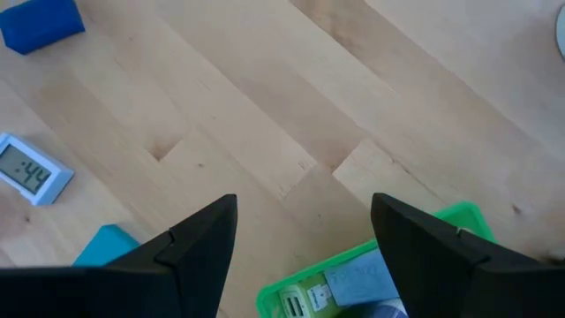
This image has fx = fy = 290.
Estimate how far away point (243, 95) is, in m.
0.256
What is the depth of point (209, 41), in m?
0.264
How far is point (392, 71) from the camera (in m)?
0.256
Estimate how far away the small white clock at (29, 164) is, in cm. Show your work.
Real size ≈ 3.5 cm
Edges: (15, 187), (40, 149)
Size in the image = √((40 − 15)² + (187 − 149)²) = 45 px
Distance from the camera = focal length × real size ÷ size in the image = 290 × 3.5 ÷ 45 = 22.6 cm
